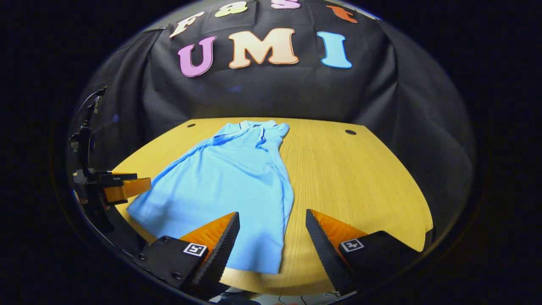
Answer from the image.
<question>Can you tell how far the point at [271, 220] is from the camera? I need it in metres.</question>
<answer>The point at [271, 220] sits about 0.20 m away.</answer>
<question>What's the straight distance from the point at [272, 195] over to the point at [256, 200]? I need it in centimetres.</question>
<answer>3 cm or so.</answer>
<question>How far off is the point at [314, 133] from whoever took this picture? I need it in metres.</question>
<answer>The camera is 0.53 m from the point at [314, 133].</answer>
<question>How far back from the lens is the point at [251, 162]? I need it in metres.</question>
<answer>It's about 0.35 m away.</answer>
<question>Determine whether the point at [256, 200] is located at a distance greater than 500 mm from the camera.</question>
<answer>no</answer>
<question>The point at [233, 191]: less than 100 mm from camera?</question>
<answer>no</answer>
